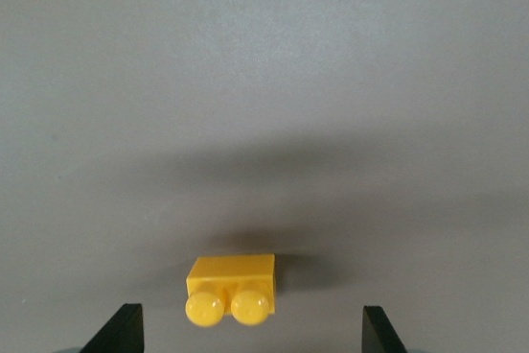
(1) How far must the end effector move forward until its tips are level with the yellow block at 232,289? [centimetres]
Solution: approximately 9.5 cm
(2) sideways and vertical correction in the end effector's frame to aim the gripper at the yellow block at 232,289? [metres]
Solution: left: 0.022 m / down: 0.028 m
